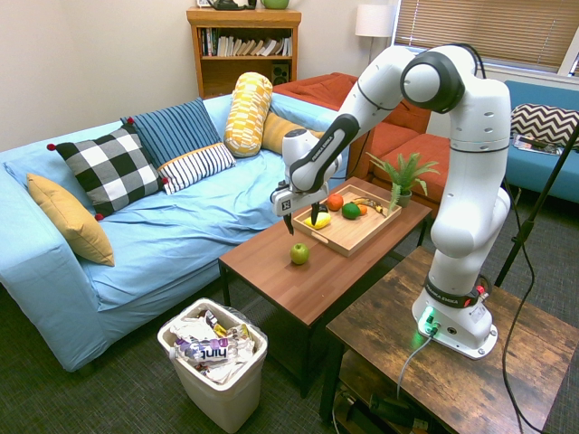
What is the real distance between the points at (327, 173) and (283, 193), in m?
0.183
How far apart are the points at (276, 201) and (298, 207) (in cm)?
8.8
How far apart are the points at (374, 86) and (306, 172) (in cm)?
26.7
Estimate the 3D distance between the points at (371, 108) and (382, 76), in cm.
7.7
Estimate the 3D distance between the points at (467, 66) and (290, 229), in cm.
68.5
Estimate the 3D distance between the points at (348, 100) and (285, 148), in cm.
26.0
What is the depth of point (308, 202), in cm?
117.0
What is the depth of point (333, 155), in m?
0.886
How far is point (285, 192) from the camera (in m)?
1.113
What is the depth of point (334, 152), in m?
0.881
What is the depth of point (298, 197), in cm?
114.3
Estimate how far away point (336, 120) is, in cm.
84.9
